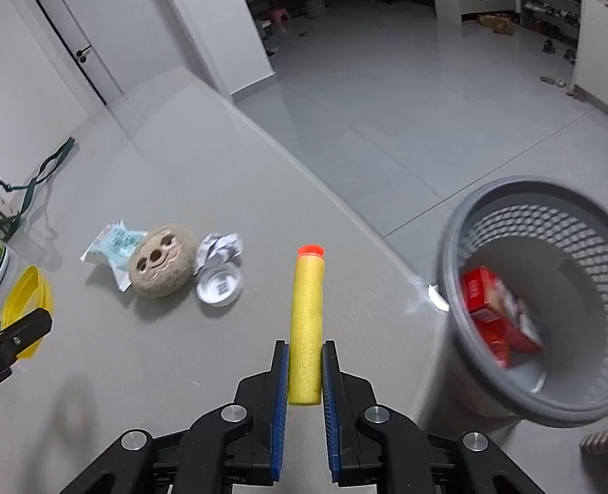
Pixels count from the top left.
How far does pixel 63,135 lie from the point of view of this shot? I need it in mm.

roughly 1460 millimeters

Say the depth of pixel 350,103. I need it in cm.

roughly 176.5 centimeters

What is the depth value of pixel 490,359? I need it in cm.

roughly 19.8 centimeters

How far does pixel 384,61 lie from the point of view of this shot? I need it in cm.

roughly 206.7 centimeters

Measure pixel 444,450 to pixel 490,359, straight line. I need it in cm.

roughly 17.4 centimeters

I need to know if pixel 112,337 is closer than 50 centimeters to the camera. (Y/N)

Y

